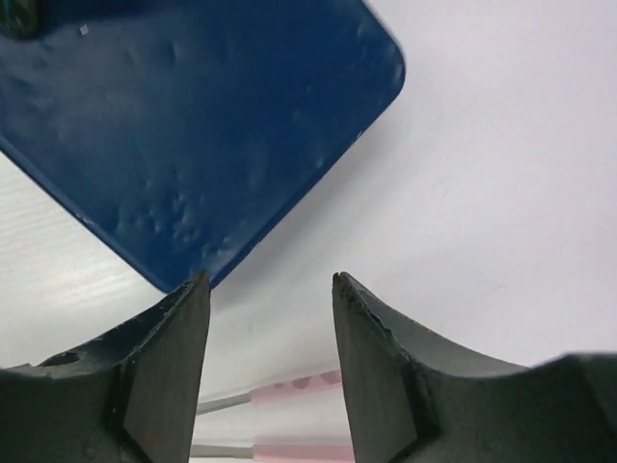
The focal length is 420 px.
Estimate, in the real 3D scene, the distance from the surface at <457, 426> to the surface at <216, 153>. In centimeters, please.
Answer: Approx. 17.5 cm
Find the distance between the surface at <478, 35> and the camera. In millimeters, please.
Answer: Approx. 328 mm
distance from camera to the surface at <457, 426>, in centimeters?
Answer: Approx. 5.6 cm
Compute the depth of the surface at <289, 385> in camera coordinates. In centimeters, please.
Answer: Approx. 28.8 cm
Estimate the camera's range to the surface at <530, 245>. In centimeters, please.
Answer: Approx. 35.1 cm
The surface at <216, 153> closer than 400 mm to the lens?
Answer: Yes
